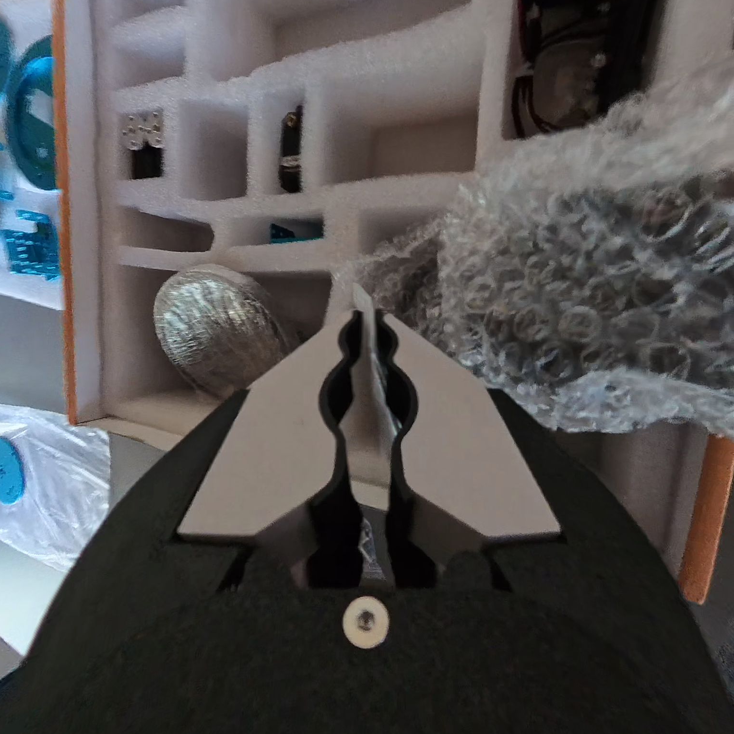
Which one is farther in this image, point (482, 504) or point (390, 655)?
point (482, 504)

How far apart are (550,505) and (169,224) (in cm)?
28.2

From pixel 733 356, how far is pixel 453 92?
0.167 metres

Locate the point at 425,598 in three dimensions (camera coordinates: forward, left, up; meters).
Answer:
(0.053, -0.008, -0.031)

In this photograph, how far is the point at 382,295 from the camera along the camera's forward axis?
17.4cm

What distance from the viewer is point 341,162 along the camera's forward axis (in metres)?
0.199

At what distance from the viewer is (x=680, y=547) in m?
0.131

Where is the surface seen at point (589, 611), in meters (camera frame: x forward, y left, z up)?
(0.055, -0.031, -0.034)

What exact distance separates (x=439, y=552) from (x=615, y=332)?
0.061 metres

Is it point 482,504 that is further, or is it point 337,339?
point 337,339

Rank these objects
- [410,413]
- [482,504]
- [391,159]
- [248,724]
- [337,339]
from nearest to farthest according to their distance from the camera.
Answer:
1. [248,724]
2. [482,504]
3. [410,413]
4. [337,339]
5. [391,159]

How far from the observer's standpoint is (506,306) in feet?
0.338

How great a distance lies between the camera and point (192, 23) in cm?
20.3

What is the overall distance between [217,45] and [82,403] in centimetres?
22.8

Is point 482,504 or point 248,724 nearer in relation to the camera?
point 248,724

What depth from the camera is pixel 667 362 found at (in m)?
0.080

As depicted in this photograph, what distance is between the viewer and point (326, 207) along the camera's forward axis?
0.604 feet

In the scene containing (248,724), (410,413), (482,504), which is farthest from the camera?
(410,413)

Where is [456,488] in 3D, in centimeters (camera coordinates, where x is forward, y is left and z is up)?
(7.2, -1.7, -2.2)

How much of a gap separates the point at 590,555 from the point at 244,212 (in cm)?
20.8

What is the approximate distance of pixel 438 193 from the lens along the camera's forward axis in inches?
6.40

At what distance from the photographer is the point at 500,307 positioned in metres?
0.104

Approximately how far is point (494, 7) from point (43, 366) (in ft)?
1.597
